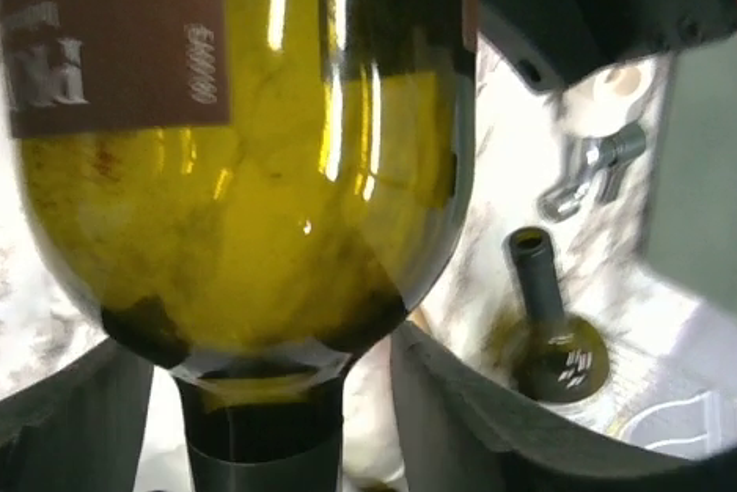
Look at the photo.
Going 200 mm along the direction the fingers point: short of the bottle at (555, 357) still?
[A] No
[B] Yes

A

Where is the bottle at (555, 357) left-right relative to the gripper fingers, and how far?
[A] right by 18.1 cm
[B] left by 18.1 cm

A

